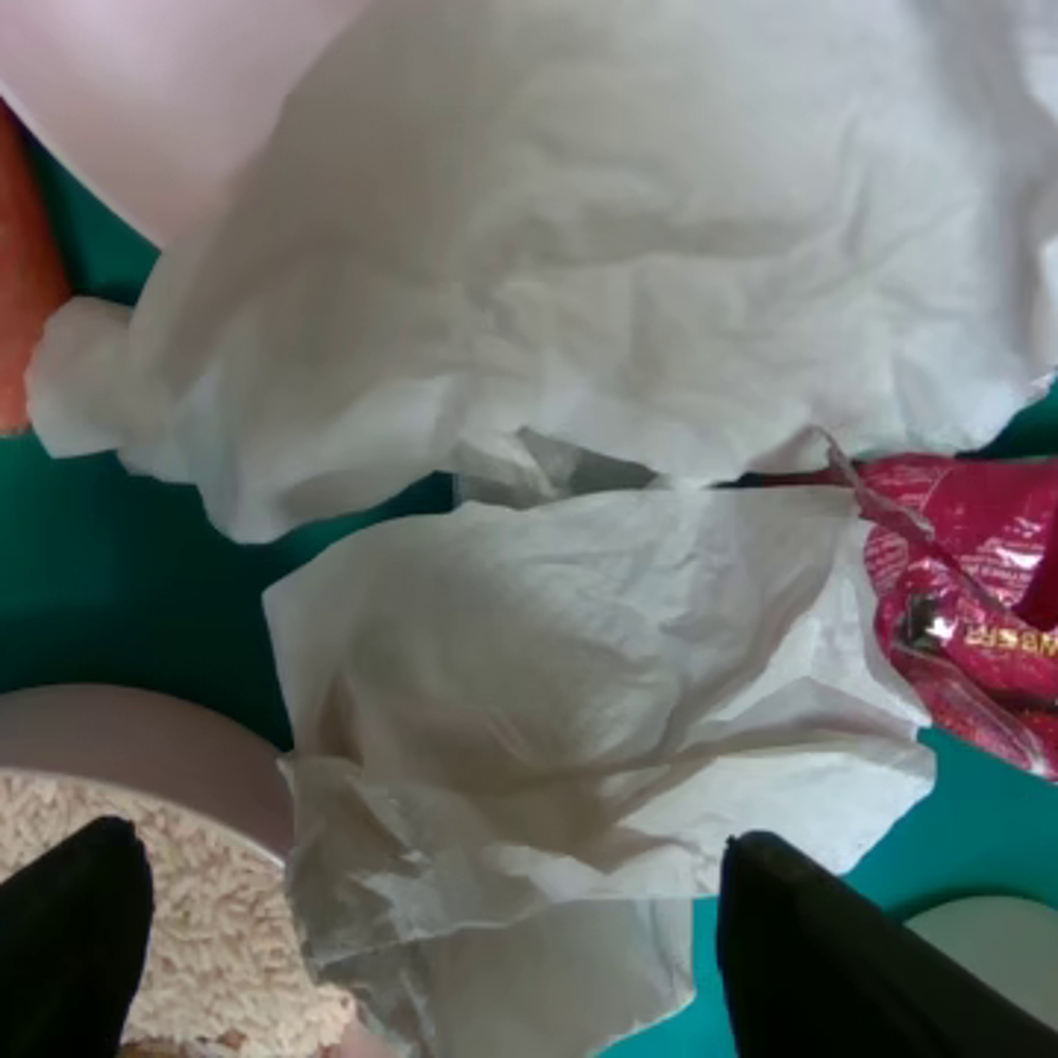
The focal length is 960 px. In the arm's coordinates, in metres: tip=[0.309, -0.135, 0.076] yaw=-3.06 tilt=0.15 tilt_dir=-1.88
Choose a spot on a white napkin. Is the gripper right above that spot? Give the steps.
White napkin: pixel (595, 692)
Where the gripper would land: (420, 758)
Offset right in the picture ≈ 0.023 m
Offset up in the picture ≈ 0.002 m
Picture right, in the arm's axes = (cos(yaw), sin(yaw)) = (cos(-3.06), sin(-3.06)) = (-0.997, -0.082)
Picture up, in the arm's axes = (-sin(yaw), cos(yaw)) = (0.082, -0.997)
Move = offset right × picture right + offset up × picture up = 0.023 × (-0.997, -0.082) + 0.002 × (0.082, -0.997) = (-0.023, -0.004) m
New position = tip + move = (0.309, -0.135) + (-0.023, -0.004) = (0.286, -0.139) m
Length of the move = √((-0.023)² + (-0.004)²) = 0.023 m
Lined up (within 0.02 m)? 0.023 ≥ 0.02, so no
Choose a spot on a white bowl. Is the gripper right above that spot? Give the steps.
White bowl: pixel (145, 83)
Where the gripper would land: (420, 758)
Offset right in the picture ≈ -0.038 m
Offset up in the picture ≈ 0.079 m
Picture right, in the arm's axes = (cos(yaw), sin(yaw)) = (cos(-3.06), sin(-3.06)) = (-0.997, -0.082)
Picture up, in the arm's axes = (-sin(yaw), cos(yaw)) = (0.082, -0.997)
Move = offset right × picture right + offset up × picture up = -0.038 × (-0.997, -0.082) + 0.079 × (0.082, -0.997) = (0.044, -0.076) m
New position = tip + move = (0.309, -0.135) + (0.044, -0.076) = (0.353, -0.211) m
Length of the move = √(0.044² + (-0.076)²) = 0.088 m
Lined up (within 0.02 m)? 0.088 ≥ 0.02, so no
